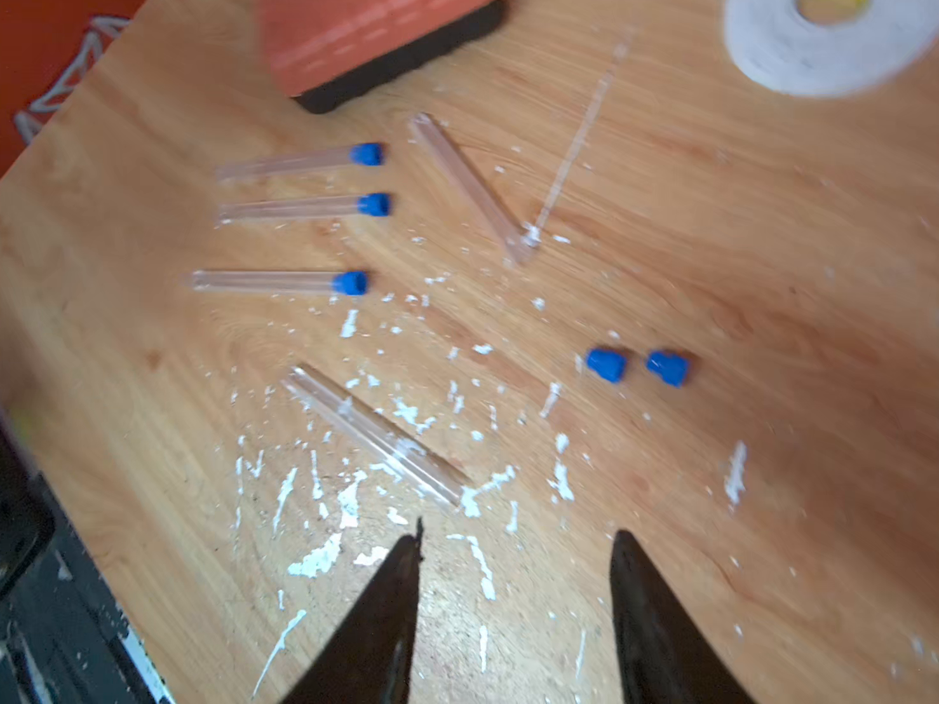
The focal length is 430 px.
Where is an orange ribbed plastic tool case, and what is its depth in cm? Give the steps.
Location: (362, 9)
Endpoints: (259, 27), (496, 27)
Size in the image = 496 − 259 = 237 px
Physical size ≈ 18.2 cm
Distance = focal length × physical size ÷ size in the image = 430 × 18.2 ÷ 237 = 33.0 cm
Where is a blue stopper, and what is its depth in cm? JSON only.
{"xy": [603, 361], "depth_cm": 24.1}
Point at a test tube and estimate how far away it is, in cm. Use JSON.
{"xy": [320, 207], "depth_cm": 33.9}
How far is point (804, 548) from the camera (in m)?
0.20
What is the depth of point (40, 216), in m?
0.42
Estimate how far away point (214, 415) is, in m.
0.31
